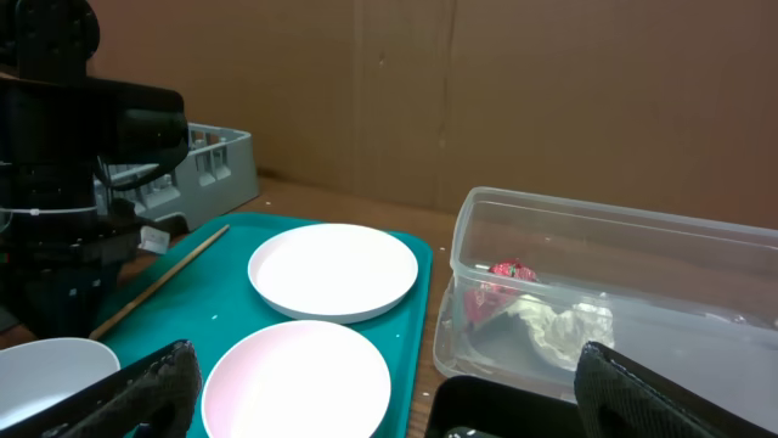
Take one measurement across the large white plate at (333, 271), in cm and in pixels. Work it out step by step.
Actual size ≈ 18.2 cm
Edges: (248, 273), (417, 273)
Size in the image = 417 − 248 = 169 px
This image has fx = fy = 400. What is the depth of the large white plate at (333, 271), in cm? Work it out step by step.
Depth = focal length × actual size / size in the image = 400 × 18.2 / 169 = 43.1 cm
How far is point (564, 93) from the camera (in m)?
0.52
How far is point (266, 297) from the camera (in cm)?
38.6
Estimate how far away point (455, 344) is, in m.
0.34
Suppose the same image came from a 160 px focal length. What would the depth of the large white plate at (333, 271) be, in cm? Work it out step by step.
Depth = focal length × actual size / size in the image = 160 × 18.2 / 169 = 17.2 cm
